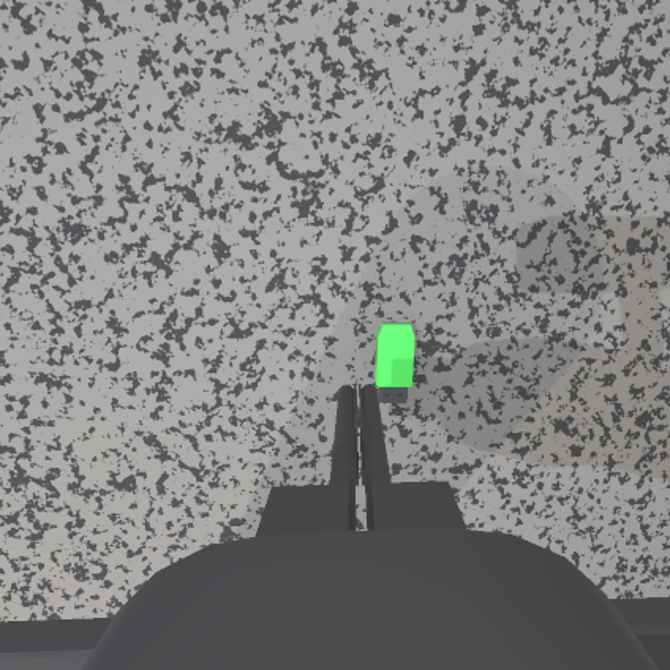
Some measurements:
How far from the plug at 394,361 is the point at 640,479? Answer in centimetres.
Estimated: 15.4 cm.
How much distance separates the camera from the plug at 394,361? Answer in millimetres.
I'd say 212 mm.
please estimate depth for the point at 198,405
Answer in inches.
I'd estimate 8.8 in.
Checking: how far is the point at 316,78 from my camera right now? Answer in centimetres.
19.5 cm or so.
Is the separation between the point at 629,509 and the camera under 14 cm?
no
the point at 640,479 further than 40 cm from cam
no
